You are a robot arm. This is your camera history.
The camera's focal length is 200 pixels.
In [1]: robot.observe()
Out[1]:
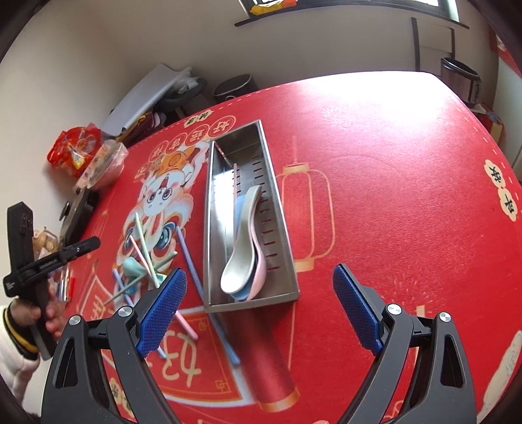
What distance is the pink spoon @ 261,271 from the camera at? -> The depth is 19.5 centimeters.
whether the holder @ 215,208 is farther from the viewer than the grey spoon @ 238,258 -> yes
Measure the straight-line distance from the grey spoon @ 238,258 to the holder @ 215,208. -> approx 7.8 centimeters
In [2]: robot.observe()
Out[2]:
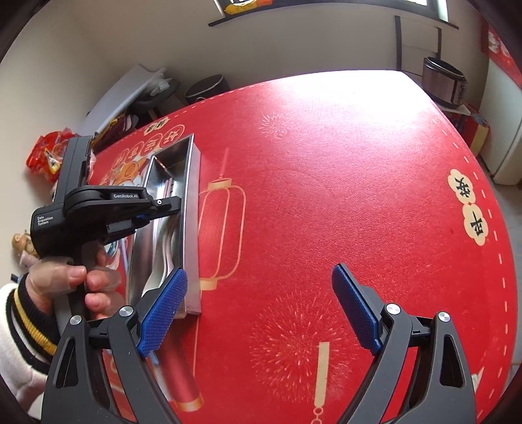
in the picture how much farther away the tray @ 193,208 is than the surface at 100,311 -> by 13.4 centimeters
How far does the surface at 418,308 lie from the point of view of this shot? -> I'd say 13.1 centimeters.
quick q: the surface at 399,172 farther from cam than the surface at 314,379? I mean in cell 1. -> yes
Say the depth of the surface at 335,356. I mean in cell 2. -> About 14.0 centimeters.
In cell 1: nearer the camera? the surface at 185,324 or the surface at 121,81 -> The closer one is the surface at 185,324.
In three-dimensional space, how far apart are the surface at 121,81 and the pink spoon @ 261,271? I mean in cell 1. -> About 143.1 centimeters.
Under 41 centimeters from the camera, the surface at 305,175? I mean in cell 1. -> yes
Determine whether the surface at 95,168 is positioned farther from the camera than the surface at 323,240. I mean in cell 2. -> yes
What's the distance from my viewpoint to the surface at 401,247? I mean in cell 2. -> 16.7 centimeters.
